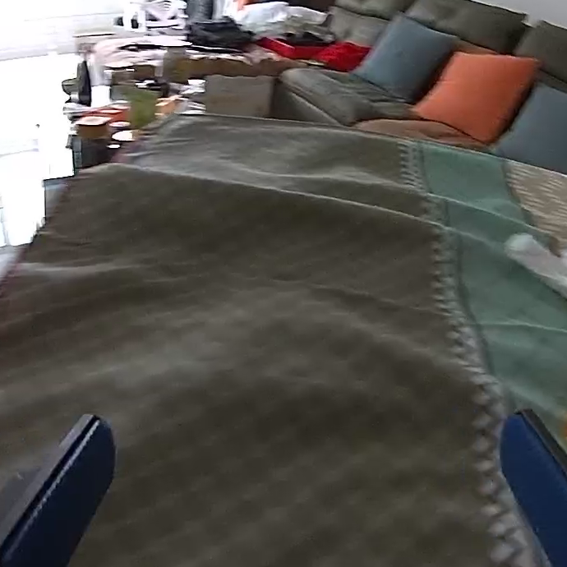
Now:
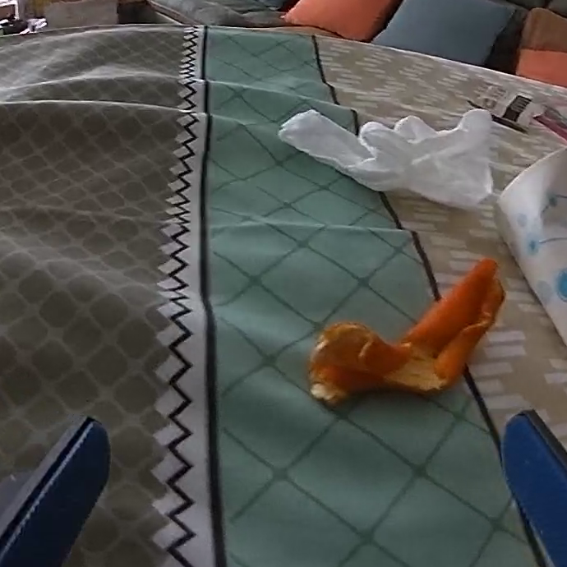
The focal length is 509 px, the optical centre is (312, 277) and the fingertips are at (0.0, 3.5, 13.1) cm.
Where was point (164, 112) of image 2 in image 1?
[420, 222]
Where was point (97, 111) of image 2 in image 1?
[371, 214]
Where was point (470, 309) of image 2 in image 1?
out of view
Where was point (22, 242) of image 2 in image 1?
[354, 318]
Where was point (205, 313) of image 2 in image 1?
[499, 385]
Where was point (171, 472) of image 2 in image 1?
[491, 489]
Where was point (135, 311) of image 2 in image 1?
[456, 380]
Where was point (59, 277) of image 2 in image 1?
[400, 350]
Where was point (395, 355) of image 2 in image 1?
out of view
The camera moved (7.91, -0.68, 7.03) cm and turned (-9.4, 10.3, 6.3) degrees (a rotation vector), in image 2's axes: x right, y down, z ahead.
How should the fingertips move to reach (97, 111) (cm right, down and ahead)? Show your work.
In image 1: (371, 214)
Lens distortion: too large to triangulate
Estimated depth ~ 22.4 cm
Right of the camera ~ -10.6 cm
Down from the camera ~ -8.2 cm
Offset = (right, down, depth) - fingertips = (-10.6, -8.2, 22.4) - (0.0, 3.5, 13.1) = (-10.6, -11.7, 9.3) cm
Would the fingertips close on that exact spot? no
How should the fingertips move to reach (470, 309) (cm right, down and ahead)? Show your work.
In image 1: out of view, so can't triangulate
Estimated depth ~ 16.7 cm
Right of the camera ~ 5.4 cm
Down from the camera ~ 1.1 cm
Offset = (right, down, depth) - fingertips = (5.4, 1.1, 16.7) - (0.0, 3.5, 13.1) = (5.4, -2.4, 3.6) cm
Would the fingertips close on that exact spot? no
